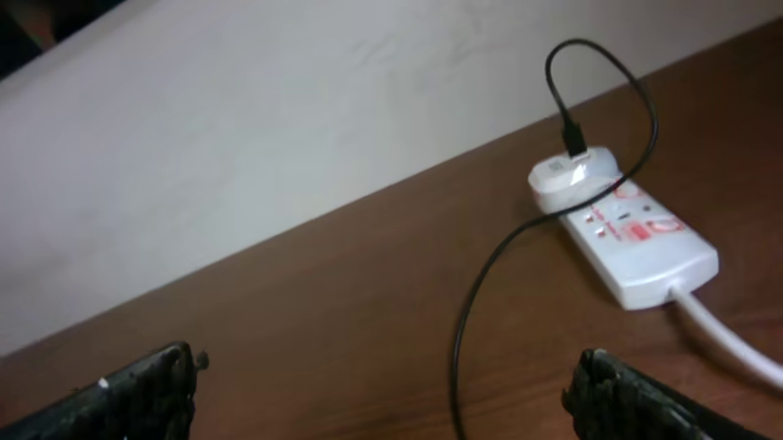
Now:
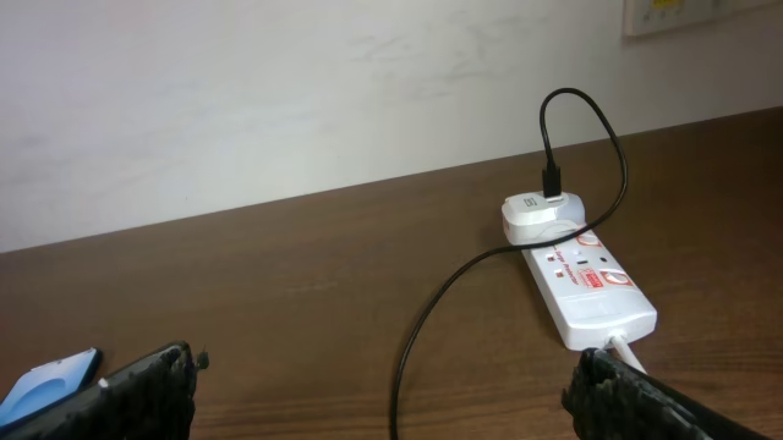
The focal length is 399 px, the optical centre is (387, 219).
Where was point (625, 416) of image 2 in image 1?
on the gripper
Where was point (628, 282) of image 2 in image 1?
[679, 227]
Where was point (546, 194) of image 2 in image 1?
[571, 155]
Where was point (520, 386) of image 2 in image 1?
hidden
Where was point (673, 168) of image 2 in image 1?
[710, 94]
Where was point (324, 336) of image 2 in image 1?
[377, 342]
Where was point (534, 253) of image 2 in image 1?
[570, 218]
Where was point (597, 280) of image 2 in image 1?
[643, 232]
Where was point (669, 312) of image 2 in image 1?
[733, 248]
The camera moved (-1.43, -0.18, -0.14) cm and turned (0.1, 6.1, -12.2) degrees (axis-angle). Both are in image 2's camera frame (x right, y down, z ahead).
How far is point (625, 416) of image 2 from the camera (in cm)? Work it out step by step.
In image 1: it moves with the camera, so can't triangulate
Depth ≈ 7.5 cm
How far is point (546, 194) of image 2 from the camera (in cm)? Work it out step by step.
In image 1: (571, 155)
Lens distortion: small
Without the rotation = (571, 155) rotated by (-0.1, -6.1, 12.2) degrees = (531, 193)
Shift in x = 531 − 546 = -15 px
Pixels from centre = 531 − 387 = 144 px
Depth = (focal length × move right − pixels from centre × move ahead) / shift = (399 × (-1.43) − 144 × (-0.14)) / (-15) = (-570.57 − (-20.16)) / (-15) = -550.41 / (-15) = 36.7 cm
